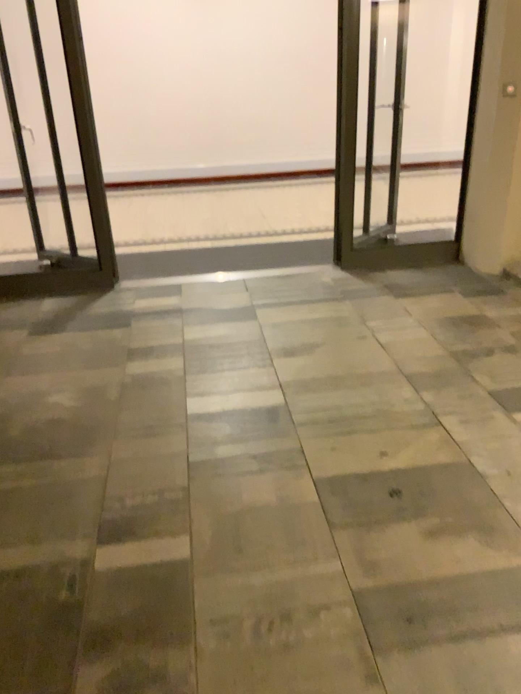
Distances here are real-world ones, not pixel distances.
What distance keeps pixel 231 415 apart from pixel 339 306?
139 cm

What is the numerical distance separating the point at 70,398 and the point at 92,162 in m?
1.85

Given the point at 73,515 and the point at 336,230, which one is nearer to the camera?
the point at 73,515

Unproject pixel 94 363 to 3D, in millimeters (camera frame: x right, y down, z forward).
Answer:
(-876, 127, 3098)

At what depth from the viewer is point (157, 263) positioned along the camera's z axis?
4.54m

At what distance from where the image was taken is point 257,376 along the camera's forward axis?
9.52ft

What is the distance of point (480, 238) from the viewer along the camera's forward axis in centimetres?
396

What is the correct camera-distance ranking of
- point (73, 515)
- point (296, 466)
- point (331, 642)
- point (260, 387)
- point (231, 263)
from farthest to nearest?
1. point (231, 263)
2. point (260, 387)
3. point (296, 466)
4. point (73, 515)
5. point (331, 642)

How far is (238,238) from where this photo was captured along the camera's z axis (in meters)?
4.97

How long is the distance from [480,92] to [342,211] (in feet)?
3.97

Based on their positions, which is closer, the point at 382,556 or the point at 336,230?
the point at 382,556

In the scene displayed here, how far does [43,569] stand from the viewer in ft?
5.93

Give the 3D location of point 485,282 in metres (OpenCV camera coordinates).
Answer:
(1.55, -0.39, 3.98)

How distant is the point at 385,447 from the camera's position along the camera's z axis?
7.63ft

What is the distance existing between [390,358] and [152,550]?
1655mm

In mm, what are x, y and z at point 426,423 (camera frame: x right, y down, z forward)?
(707, 355, 2467)

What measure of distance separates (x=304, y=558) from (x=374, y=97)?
4.01 metres

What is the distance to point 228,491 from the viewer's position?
6.94 ft

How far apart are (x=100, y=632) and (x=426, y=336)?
90.2 inches

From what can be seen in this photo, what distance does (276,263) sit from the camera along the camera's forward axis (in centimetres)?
450

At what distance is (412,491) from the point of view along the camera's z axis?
2.08 metres

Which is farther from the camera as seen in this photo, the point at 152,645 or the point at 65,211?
the point at 65,211

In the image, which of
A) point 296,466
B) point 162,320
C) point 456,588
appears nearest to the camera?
point 456,588
